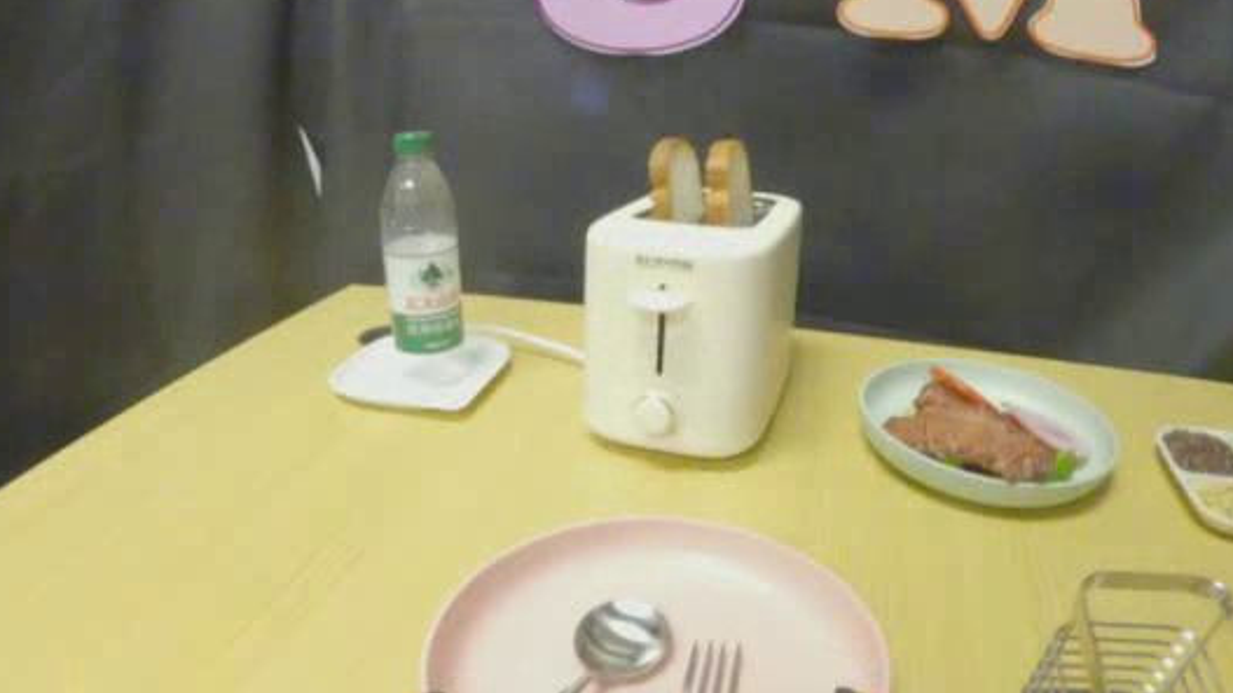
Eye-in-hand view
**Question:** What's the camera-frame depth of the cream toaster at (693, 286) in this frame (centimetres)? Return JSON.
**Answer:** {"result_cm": 45.9}

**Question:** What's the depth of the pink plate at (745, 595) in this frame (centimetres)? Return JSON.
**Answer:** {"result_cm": 38.5}

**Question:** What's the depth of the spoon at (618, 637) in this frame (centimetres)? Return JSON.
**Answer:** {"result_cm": 34.9}

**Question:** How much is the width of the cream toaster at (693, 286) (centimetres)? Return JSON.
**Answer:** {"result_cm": 13.4}

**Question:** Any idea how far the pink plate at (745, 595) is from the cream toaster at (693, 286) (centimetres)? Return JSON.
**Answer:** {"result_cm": 21.1}

